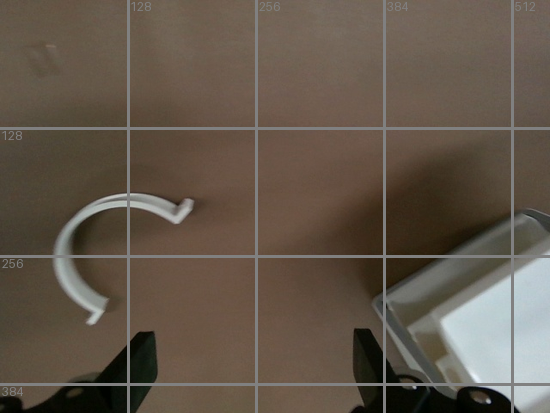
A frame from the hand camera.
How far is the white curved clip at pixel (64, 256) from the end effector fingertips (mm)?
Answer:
Around 314 mm
